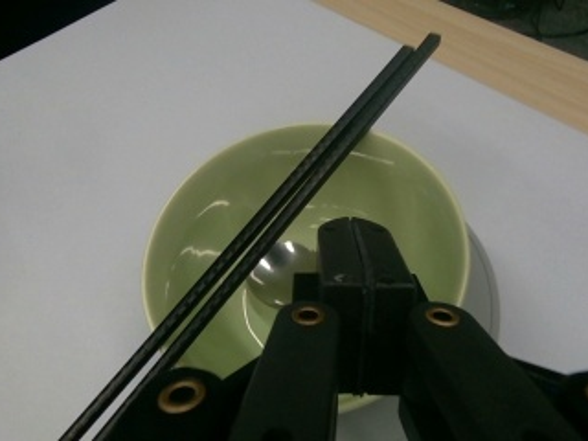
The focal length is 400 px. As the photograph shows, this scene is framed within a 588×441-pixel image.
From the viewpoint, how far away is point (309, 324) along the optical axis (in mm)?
70

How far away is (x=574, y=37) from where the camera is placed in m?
1.31

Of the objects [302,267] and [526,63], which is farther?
[526,63]

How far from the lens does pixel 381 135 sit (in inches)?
6.77

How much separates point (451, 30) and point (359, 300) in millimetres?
352

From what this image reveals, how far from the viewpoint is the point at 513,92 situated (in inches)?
11.79

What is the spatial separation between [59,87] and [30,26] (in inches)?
8.30

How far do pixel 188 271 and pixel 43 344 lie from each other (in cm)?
10.9

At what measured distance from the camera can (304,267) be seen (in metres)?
0.20

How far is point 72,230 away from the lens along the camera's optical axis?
26.0cm

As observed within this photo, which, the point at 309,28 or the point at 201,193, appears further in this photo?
the point at 309,28

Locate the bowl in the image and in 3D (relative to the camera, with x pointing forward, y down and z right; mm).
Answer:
(206,239), at (188, 9, -40)

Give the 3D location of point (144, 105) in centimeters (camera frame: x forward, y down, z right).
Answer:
(31.6, -9.0, -11.7)

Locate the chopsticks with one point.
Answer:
(289, 197)

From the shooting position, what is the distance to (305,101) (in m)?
0.29

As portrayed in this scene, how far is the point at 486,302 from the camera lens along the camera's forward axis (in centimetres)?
19.3

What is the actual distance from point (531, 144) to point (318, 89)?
151 millimetres

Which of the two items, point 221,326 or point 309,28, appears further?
point 309,28

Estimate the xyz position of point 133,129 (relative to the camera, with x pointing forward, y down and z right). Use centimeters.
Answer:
(30.3, -6.8, -12.0)
